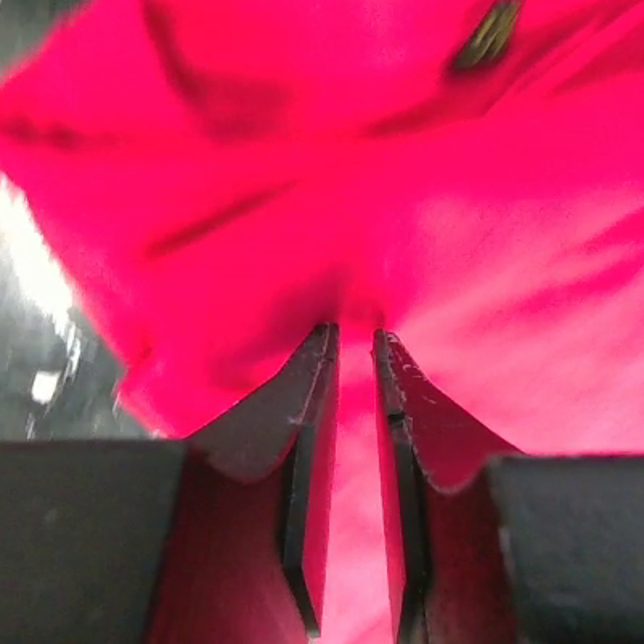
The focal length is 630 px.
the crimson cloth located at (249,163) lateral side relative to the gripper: left
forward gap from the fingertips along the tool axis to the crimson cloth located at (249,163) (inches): 1.1
